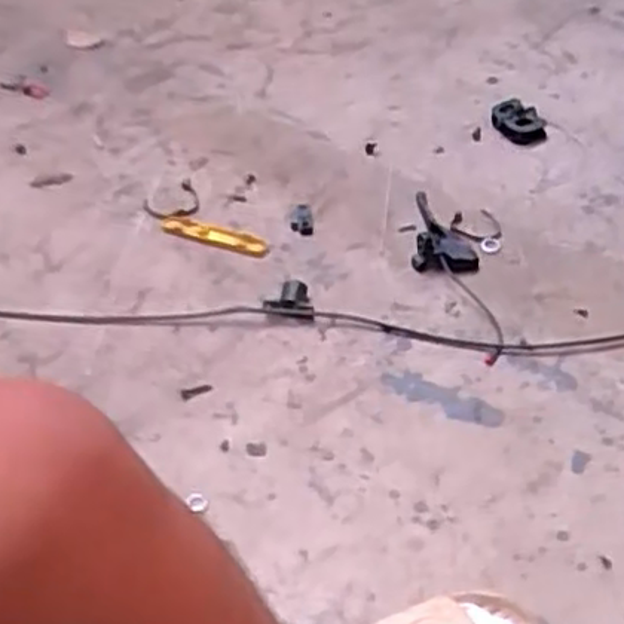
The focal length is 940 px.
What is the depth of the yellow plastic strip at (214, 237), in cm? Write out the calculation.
Opposite edges: (159, 221), (269, 250)
Physical size ≈ 14.9 cm
Size in pixels = √((269 - 159)² + (250 - 221)²) = 114 px
Depth = focal length × physical size / size in pixels = 940 × 14.9 / 114 = 122.9 cm
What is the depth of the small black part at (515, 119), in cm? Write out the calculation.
Opposite edges: (491, 122), (546, 122)
Physical size ≈ 8.2 cm
Size in pixels = 546 - 491 = 55 px
Depth = focal length × physical size / size in pixels = 940 × 8.2 / 55 = 140.1 cm
